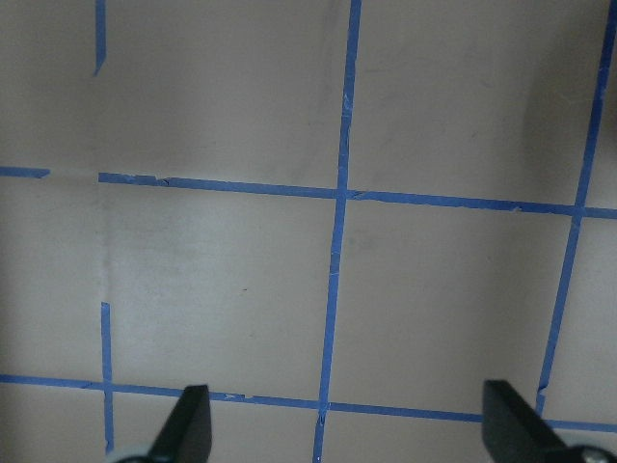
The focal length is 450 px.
**Work out how far pixel <543, 121> is from the camera's viewpoint. Tell me briefly.**
It's roughly 42.8 cm from the lens.

**I want to know how far pixel <543, 121> is from pixel <101, 105>. Tell me briefly.**
Best guess: 43.2 cm.

**30 cm — is pixel <588, 248> closer than that to the camera?**
No

**Give me the range from the camera to pixel <266, 449>. Tell me briefly.**
Close to 51.6 cm.

**Taking 70 cm as the threshold, is pixel <101, 105> beyond it from the camera?**
No

**What's the camera depth reading for pixel <57, 254>? Tell me briefly.**
47.5 cm or so.

**What's the length of the vector from pixel <478, 342> to pixel <540, 243>? Tell me briefly.**
Estimated: 12.3 cm.

**Looking at this photo, what's the depth of pixel <478, 342>? Tell me briefly.**
47.9 cm.

